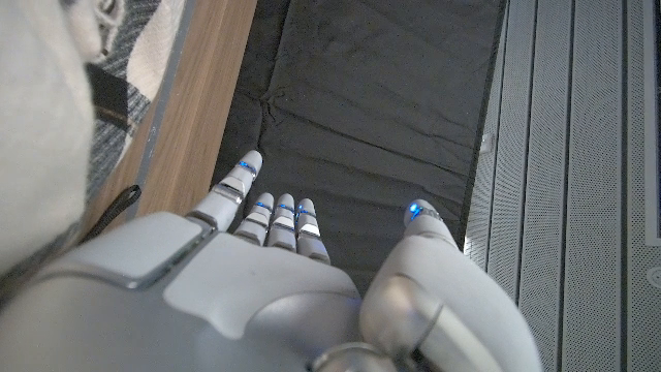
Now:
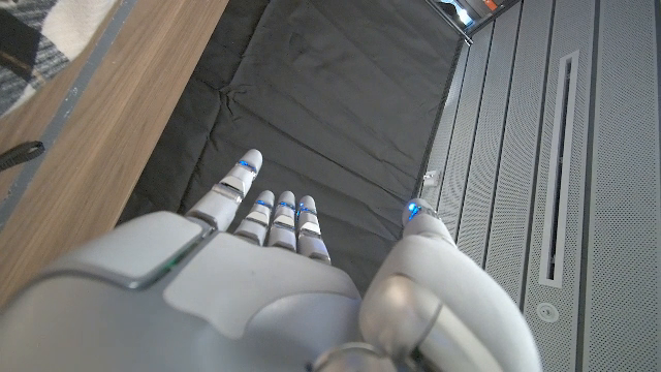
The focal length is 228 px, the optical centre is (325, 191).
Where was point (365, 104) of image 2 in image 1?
[404, 78]
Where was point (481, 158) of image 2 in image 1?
[544, 109]
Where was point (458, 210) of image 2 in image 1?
[521, 170]
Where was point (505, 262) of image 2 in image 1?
[594, 221]
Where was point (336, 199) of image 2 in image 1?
[387, 186]
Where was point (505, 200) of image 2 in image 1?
[584, 152]
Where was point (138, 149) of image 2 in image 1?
[204, 171]
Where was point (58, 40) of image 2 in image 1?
[140, 84]
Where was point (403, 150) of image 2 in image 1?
[453, 118]
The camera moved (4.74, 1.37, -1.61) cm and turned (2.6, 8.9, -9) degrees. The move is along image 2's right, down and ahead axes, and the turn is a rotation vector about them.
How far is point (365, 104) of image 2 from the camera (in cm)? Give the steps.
Same point in image 1: (404, 78)
Lens distortion: small, but non-square pixels can throw off triangulation
Depth by eye ≈ 84.0 cm
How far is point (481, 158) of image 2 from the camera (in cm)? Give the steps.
Same point in image 1: (544, 109)
Lens distortion: small
Without the rotation = (544, 109) rotated by (-2.6, -8.9, 9) degrees = (490, 158)
Disparity in x = 490 − 481 = 9 px, too small to triangulate
Depth by eye ≈ 159.3 cm
